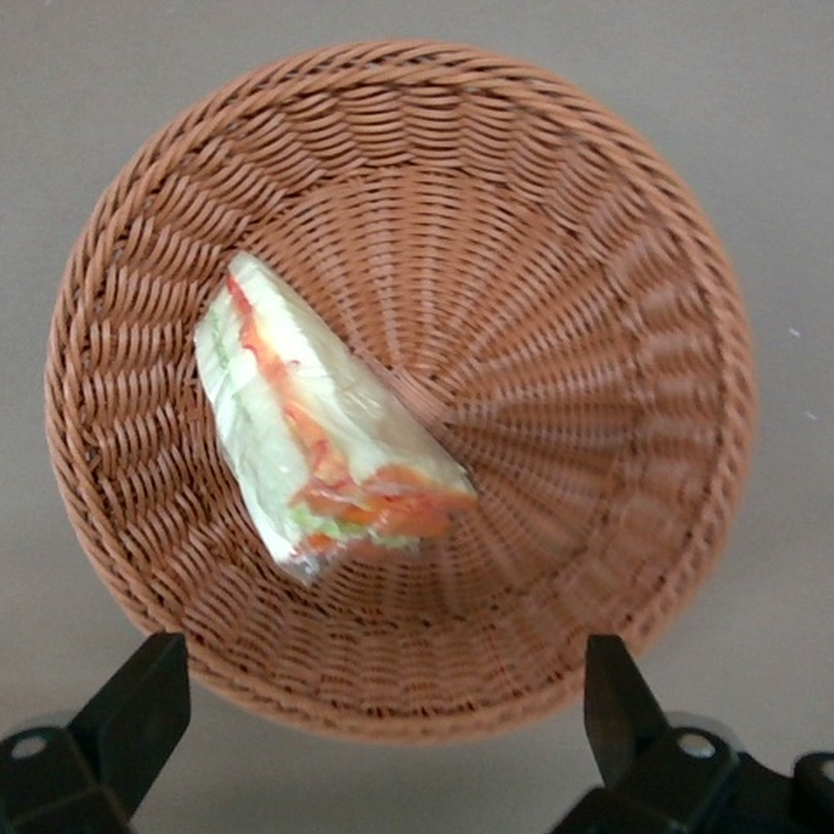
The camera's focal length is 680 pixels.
(1) To reach the sandwich, what x, y, z offset in millimetres should be added to the fingertip position? Axes are the camera's: x right, y down, z forward.
Solution: (-26, -53, 62)
